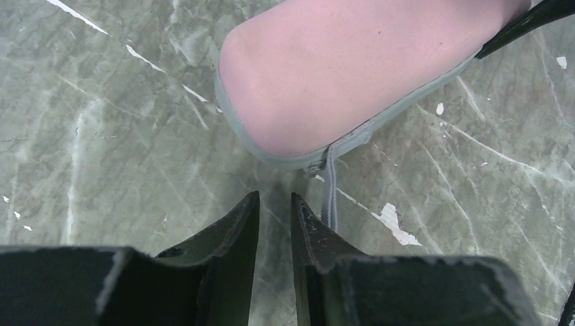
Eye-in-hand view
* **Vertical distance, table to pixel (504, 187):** 0.0 cm.
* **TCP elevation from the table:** 2.3 cm.
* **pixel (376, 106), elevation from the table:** 4.6 cm.
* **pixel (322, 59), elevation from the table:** 5.1 cm.
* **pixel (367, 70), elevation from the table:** 5.1 cm.
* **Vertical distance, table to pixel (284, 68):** 5.1 cm.
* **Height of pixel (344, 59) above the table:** 5.2 cm.
